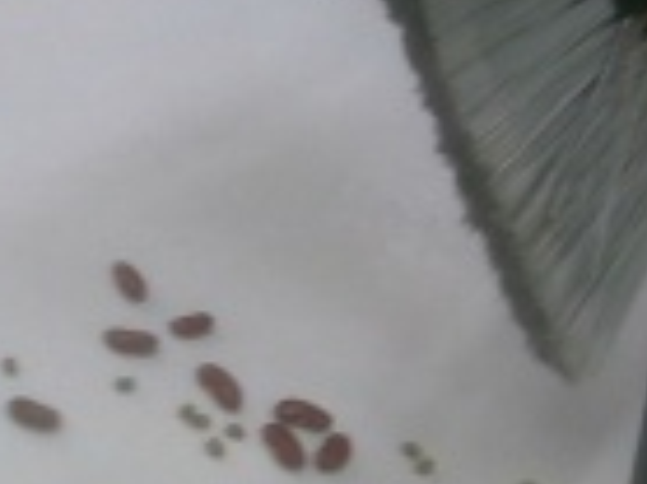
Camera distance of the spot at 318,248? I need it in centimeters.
37.3 cm
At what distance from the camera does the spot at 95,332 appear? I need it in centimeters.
30.2 cm
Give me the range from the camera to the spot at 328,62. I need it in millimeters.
510 mm
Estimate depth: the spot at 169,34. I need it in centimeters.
49.3 cm
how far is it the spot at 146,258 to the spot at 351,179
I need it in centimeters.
11.0 cm
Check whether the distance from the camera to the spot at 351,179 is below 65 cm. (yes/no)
yes
